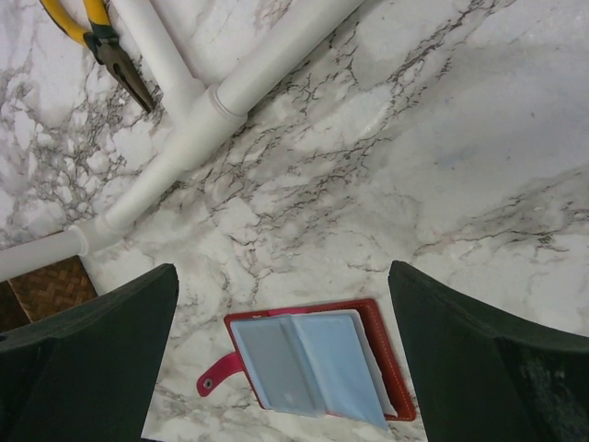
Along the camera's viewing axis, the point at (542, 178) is 18.8cm out.
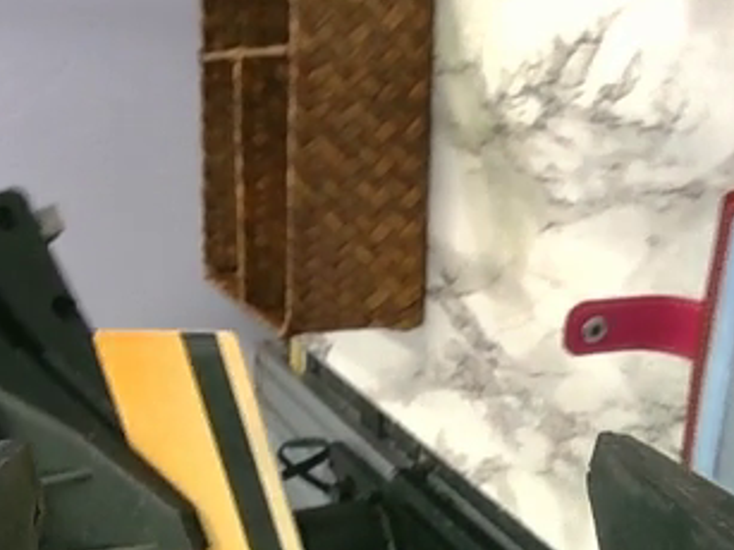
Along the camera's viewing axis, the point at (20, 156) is 71.8cm out.
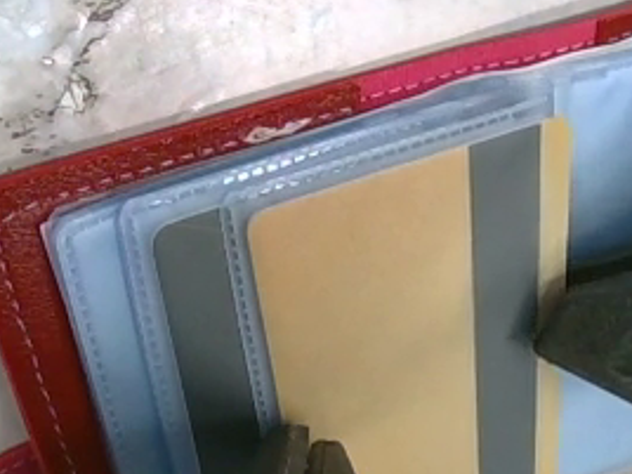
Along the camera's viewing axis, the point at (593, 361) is 15.2cm out.
